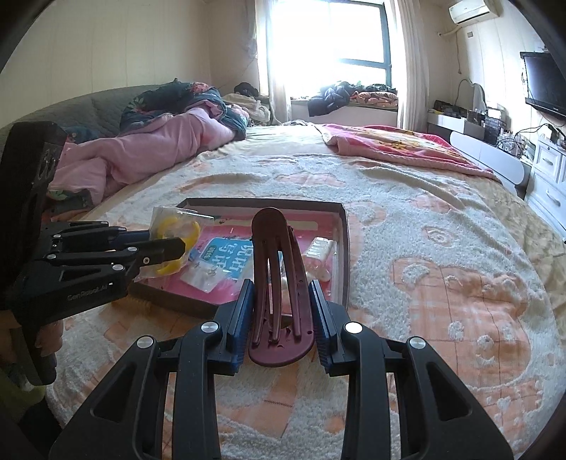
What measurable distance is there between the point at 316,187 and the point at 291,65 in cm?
287.0

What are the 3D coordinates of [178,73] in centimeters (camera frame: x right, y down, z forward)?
(-114.8, -179.1, 175.7)

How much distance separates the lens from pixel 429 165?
633 millimetres

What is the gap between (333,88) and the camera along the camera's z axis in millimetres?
2299

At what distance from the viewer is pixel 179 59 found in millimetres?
1681

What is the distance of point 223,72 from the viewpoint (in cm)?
228.7

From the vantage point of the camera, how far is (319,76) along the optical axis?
8.286 feet

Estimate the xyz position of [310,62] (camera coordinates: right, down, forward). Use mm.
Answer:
(439, -2482, 2422)

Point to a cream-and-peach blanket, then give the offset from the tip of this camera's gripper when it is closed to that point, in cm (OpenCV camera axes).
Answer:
[424,247], offset (22.5, -1.3, 15.7)

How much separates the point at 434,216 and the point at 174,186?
0.69 metres

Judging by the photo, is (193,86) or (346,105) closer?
(193,86)

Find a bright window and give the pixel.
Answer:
(328, 35)

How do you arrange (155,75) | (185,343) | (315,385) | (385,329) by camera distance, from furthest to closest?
(155,75) > (385,329) > (315,385) > (185,343)

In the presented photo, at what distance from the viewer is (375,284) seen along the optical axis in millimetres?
243

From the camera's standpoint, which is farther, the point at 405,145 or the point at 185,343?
the point at 405,145

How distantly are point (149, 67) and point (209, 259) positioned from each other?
226.1cm

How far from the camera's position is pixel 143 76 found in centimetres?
131.4

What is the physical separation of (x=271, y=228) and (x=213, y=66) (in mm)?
3267

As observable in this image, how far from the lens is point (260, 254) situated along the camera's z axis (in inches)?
5.16

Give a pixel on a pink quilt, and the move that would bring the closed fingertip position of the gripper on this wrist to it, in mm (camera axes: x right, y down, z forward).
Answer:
(141,155), offset (-529, -327, 534)
